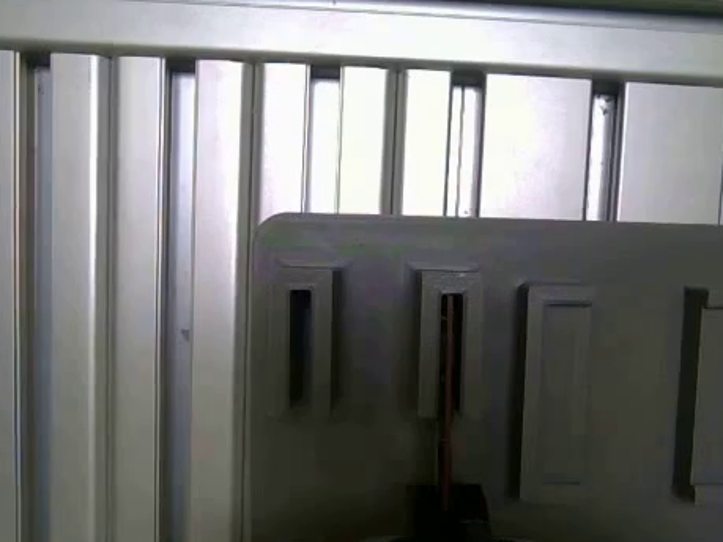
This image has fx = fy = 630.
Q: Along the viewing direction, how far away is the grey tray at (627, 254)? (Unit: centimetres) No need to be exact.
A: roughly 16 centimetres
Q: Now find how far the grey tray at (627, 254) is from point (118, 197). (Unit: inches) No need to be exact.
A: roughly 6 inches
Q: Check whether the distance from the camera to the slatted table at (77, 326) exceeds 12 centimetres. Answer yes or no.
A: yes
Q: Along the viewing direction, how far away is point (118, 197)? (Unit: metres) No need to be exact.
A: roughly 0.18 metres
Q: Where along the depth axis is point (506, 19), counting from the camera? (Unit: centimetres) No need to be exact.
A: roughly 17 centimetres
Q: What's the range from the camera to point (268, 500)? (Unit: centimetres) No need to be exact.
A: roughly 17 centimetres
